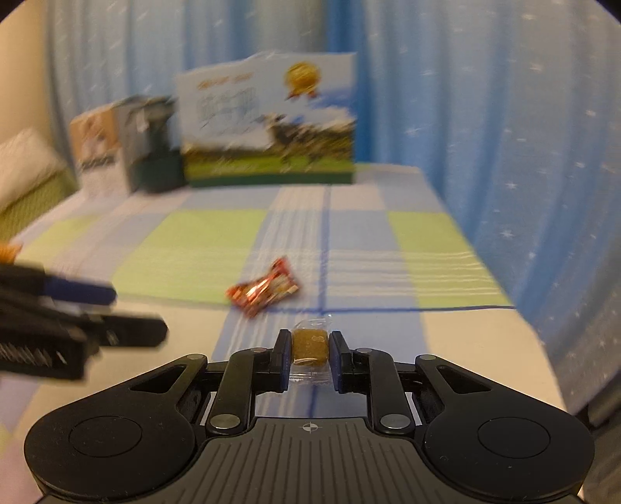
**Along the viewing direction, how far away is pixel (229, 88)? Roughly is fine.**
14 inches

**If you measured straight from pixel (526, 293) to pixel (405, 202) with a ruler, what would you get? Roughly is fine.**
21 inches

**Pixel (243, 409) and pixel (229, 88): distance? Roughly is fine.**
17 inches

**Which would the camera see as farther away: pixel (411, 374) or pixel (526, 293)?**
pixel (526, 293)

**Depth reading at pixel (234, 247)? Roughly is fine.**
12 inches

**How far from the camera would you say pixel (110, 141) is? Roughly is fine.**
16 inches

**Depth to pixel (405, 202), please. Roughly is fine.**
15 inches

